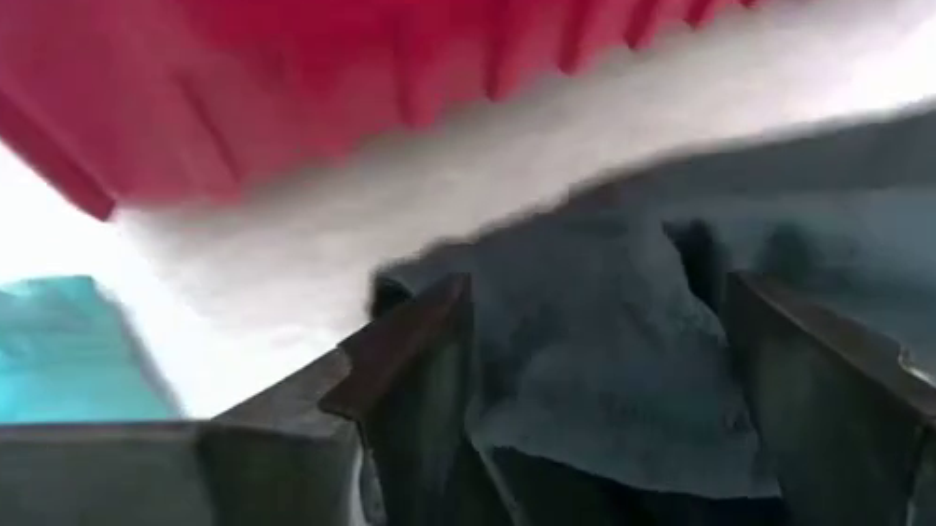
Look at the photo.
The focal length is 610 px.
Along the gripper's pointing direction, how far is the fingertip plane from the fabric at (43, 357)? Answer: Approximately 1.7 inches
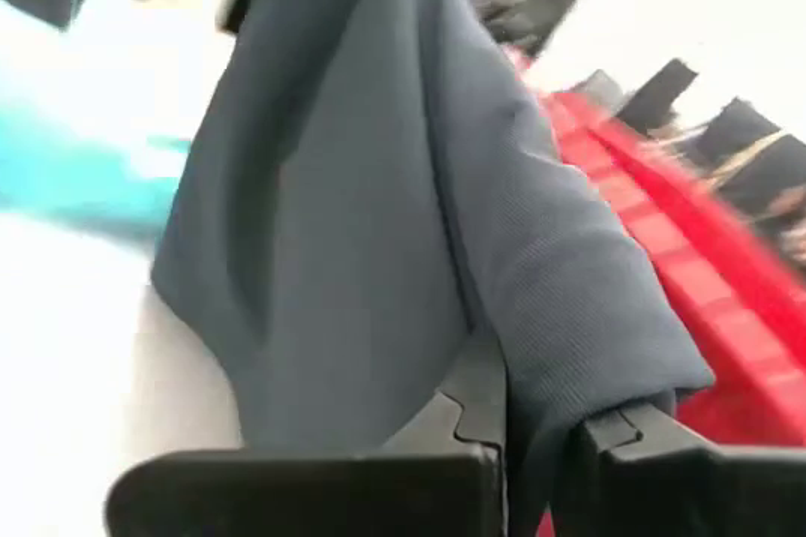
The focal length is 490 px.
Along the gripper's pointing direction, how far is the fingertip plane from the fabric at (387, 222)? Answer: Approximately 1.0 inches
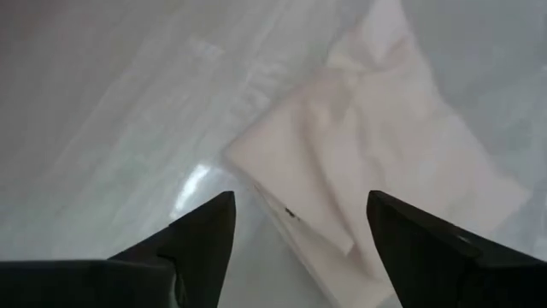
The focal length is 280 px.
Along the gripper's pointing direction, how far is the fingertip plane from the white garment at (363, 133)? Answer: Approximately 2.6 inches
